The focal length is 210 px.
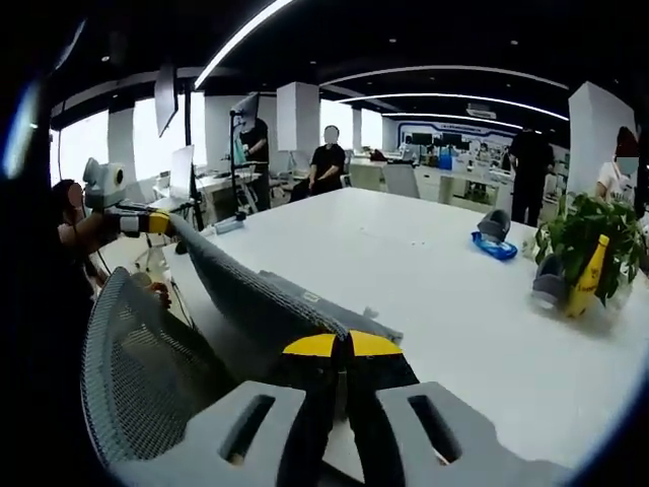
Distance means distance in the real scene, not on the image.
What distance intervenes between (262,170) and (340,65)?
282.7cm

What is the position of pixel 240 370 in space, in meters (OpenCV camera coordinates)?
(-0.144, 0.202, 0.252)

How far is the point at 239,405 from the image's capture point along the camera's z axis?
4.4cm

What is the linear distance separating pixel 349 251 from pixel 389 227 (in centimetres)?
23.8

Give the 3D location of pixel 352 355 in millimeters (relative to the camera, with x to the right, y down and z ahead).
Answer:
(7, 51, 81)

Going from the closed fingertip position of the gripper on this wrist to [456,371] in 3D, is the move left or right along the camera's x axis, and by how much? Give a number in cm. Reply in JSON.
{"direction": "right", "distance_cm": 17.0}

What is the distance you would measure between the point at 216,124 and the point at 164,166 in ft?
4.906

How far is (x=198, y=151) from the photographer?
362.0 cm

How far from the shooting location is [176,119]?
299.5cm

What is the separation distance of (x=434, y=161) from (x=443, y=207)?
2761mm

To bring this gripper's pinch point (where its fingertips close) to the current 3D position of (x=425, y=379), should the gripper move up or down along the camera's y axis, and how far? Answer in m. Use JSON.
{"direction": "down", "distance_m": 0.150}

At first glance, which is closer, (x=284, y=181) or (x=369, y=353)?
(x=369, y=353)

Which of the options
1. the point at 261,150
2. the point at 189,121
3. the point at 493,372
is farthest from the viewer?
the point at 261,150

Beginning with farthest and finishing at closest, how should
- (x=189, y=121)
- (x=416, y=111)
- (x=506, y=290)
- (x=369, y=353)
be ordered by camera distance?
(x=416, y=111) > (x=189, y=121) > (x=506, y=290) > (x=369, y=353)

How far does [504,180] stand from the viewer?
2295 mm

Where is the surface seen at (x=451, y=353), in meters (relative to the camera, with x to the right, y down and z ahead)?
(0.185, 0.189, 0.271)

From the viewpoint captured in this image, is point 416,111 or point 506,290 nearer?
point 506,290

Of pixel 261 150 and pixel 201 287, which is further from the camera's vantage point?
pixel 261 150

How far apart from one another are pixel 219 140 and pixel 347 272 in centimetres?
484.8

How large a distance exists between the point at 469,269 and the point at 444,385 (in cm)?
35.9

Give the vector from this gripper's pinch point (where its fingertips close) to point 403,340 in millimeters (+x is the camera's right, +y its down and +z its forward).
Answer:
(98, 117, 185)

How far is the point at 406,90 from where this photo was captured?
171.97 inches

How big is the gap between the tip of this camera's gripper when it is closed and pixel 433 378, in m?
0.226

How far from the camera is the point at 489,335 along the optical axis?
0.287m

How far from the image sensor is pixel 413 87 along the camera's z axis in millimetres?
4068

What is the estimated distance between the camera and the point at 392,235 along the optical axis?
0.701m

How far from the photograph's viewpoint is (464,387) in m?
0.209
